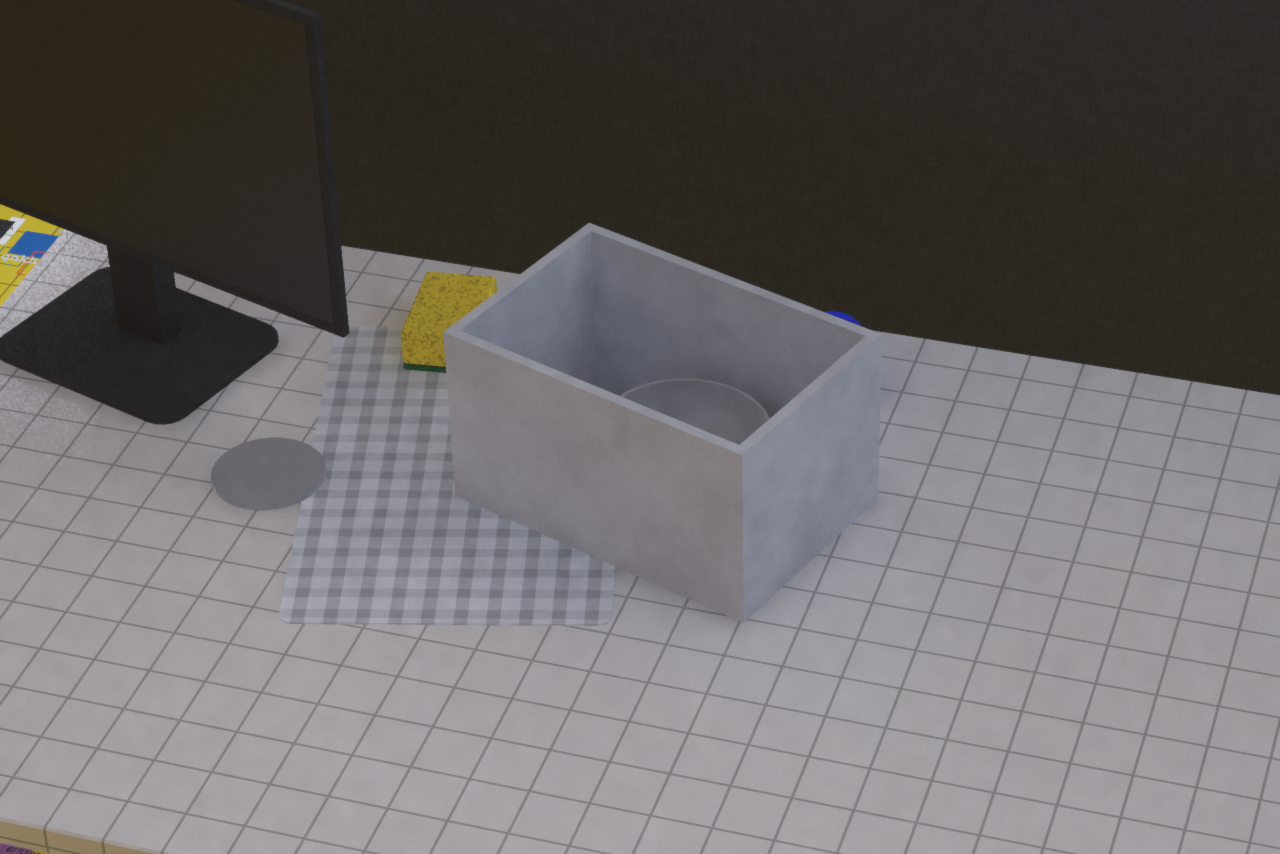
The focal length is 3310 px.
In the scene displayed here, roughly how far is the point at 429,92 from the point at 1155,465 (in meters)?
0.921

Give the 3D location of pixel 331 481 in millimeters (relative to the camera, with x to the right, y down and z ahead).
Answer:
(-265, 47, 2846)

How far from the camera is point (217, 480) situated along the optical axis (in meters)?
2.844

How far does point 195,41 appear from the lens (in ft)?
9.014

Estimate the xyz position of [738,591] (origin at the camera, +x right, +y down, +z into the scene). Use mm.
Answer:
(79, 132, 2663)

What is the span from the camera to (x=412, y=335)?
295.3 cm

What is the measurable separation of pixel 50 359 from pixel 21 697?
1.495 feet

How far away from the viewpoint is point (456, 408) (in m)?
2.765

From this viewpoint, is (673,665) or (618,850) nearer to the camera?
(618,850)

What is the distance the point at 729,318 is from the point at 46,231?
178.8 cm

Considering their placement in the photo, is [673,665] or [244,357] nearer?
[673,665]

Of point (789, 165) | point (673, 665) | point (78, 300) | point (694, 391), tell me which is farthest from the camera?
point (789, 165)

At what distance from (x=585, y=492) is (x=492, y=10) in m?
0.741

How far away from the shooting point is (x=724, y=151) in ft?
10.811

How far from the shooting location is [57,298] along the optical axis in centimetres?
307.0

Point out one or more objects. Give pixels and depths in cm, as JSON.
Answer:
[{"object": "coaster", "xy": [268, 473], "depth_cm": 285.1}, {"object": "sponge", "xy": [438, 314], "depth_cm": 297.5}]

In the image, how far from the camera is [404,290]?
10.118 ft

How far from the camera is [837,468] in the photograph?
2.724 meters
